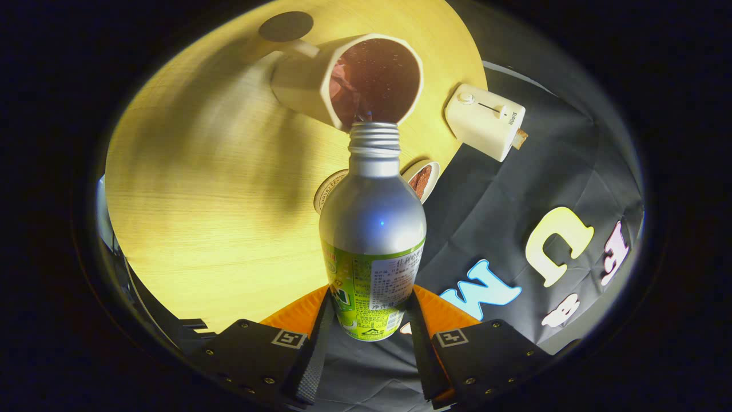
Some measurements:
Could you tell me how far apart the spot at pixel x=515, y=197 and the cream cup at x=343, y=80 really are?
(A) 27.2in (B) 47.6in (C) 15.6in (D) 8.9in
A
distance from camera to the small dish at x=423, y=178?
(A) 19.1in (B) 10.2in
A
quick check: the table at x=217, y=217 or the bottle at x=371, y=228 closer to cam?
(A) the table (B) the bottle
B
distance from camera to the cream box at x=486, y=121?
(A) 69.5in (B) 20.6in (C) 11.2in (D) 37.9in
C
